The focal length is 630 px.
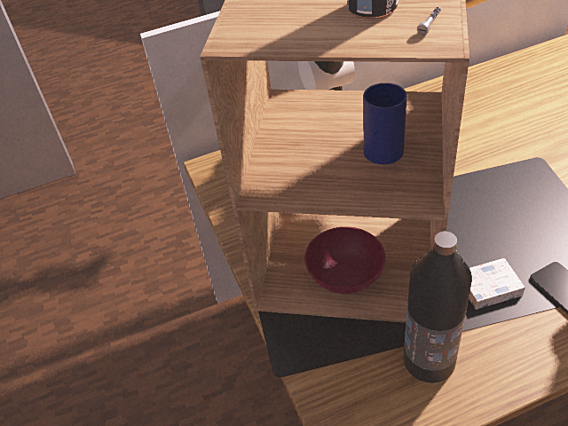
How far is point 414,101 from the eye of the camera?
113.4cm

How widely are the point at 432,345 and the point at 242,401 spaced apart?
87.9 centimetres

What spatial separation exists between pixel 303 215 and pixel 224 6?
561 millimetres

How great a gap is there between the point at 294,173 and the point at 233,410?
91.5 centimetres

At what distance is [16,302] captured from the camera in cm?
203.8

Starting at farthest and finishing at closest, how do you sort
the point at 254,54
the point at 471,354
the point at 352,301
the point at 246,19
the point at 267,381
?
the point at 267,381
the point at 352,301
the point at 471,354
the point at 246,19
the point at 254,54

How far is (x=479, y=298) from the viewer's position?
3.704ft

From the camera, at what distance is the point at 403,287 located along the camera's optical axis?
46.72 inches

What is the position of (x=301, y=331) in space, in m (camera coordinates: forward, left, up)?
(1.146, -0.031, -0.215)

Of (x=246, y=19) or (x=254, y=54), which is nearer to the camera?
(x=254, y=54)

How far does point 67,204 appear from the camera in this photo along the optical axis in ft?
7.676

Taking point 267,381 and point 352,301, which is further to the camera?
point 267,381

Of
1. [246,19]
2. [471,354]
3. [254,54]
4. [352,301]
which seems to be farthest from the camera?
[352,301]

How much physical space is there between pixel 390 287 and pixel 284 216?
0.933ft

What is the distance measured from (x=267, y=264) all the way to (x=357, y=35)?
0.578 meters

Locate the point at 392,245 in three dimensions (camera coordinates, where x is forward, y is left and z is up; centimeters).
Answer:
(126.0, -21.7, -6.5)

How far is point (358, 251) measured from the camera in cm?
123.5

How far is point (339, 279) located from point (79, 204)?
56.15 inches

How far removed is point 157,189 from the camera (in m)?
2.351

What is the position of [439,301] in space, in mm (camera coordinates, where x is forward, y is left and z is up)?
(890, -220, -125)

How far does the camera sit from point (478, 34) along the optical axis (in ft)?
5.405

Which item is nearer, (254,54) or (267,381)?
(254,54)

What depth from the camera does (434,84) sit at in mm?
1633
